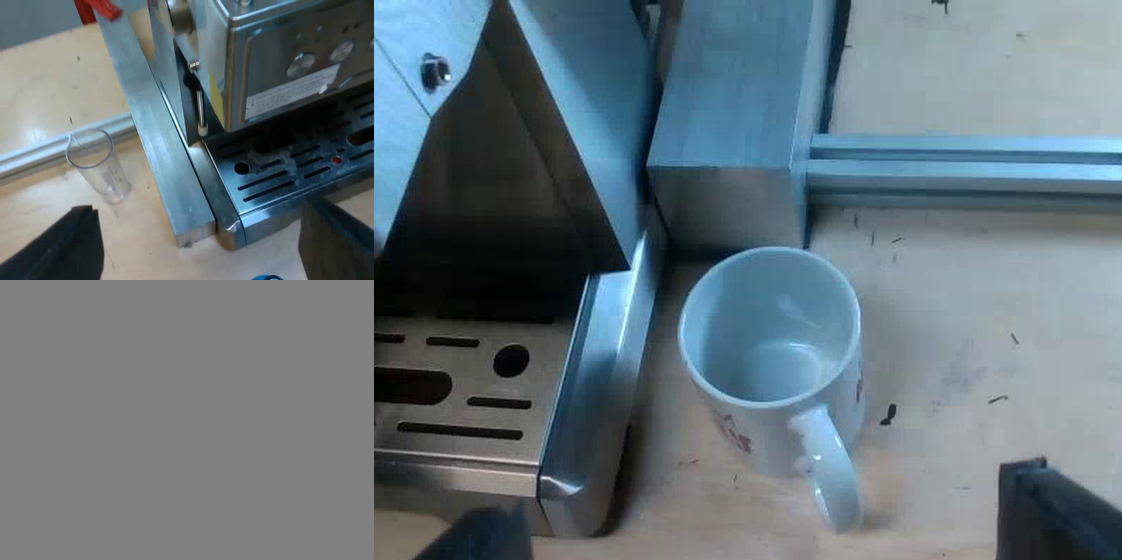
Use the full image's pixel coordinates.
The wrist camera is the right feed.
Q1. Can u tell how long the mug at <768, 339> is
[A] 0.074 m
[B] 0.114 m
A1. [B]

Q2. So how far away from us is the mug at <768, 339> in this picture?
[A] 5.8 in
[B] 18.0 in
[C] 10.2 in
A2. [B]

